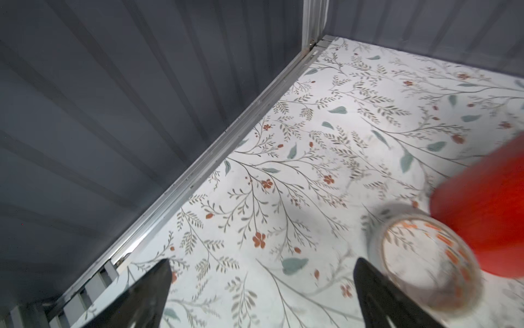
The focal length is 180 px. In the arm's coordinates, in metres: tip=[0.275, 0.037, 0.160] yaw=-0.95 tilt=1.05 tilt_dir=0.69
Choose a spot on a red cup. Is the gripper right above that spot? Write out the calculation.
Red cup: at (477, 203)
Going straight down, the gripper lands at: (274, 284)
Error right in the picture ≈ 0.194 m
Error up in the picture ≈ 0.054 m
Picture right, in the arm's axes = (cos(yaw), sin(yaw)) = (cos(-0.95), sin(-0.95)) = (0.582, -0.813)
Picture up, in the arm's axes = (-sin(yaw), cos(yaw)) = (0.813, 0.582)
Move = error right · picture right + error up · picture up = 0.194 · (0.582, -0.813) + 0.054 · (0.813, 0.582) = (0.157, -0.126) m
New position = tip + move = (0.275, 0.037) + (0.157, -0.126) = (0.432, -0.089) m
Length of the move = √(0.157² + (-0.126)²) = 0.201 m
Lined up (within 0.02 m)? 0.201 ≥ 0.02, so no
